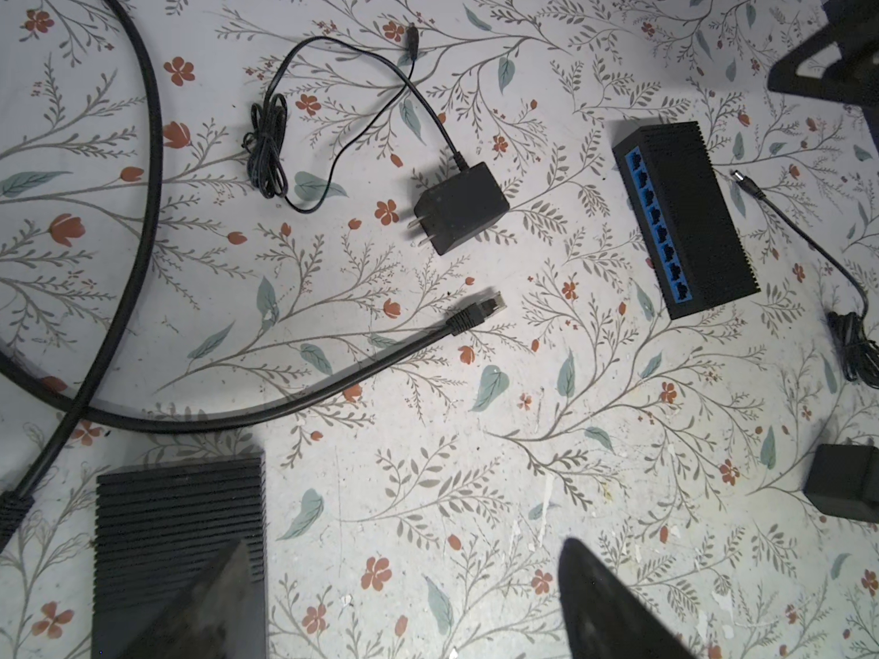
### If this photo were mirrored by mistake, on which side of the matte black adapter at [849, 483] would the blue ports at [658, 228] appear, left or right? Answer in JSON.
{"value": "right"}

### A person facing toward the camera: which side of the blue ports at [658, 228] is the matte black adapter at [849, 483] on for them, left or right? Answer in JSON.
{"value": "left"}

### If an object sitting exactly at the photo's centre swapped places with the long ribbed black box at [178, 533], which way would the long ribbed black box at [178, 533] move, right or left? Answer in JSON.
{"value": "right"}

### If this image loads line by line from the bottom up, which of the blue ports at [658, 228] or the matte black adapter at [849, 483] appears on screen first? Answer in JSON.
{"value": "the matte black adapter"}

